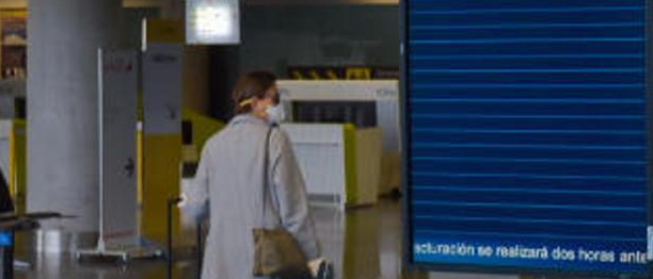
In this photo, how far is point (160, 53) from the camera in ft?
59.8

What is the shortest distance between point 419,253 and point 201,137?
985 inches

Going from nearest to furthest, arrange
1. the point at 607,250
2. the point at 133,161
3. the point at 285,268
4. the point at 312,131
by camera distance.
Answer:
the point at 607,250, the point at 285,268, the point at 133,161, the point at 312,131

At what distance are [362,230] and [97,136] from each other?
443 cm

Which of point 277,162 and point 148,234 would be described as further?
point 148,234

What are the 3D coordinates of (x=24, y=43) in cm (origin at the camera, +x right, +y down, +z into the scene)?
(-571, -182, 3965)

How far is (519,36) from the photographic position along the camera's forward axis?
4.63 meters

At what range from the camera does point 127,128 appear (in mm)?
17868

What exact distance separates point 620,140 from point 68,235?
1446cm

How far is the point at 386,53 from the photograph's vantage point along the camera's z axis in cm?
3778

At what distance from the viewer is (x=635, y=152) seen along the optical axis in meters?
4.50

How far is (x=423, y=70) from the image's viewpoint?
15.6ft

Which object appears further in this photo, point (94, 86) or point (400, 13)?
point (94, 86)

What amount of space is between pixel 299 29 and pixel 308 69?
0.96m

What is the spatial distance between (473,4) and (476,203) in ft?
1.46

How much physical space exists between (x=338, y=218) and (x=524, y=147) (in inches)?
774

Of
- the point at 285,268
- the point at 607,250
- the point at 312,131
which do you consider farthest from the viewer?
the point at 312,131

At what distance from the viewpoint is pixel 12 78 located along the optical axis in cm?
3589

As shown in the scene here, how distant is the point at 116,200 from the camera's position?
1792 cm

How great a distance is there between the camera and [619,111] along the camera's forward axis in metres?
4.51

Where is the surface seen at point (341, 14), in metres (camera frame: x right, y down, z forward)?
(0.28, -2.28, 38.19)

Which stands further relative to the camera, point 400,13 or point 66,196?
point 66,196

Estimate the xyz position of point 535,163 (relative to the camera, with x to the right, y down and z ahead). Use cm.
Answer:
(46, 5, 463)
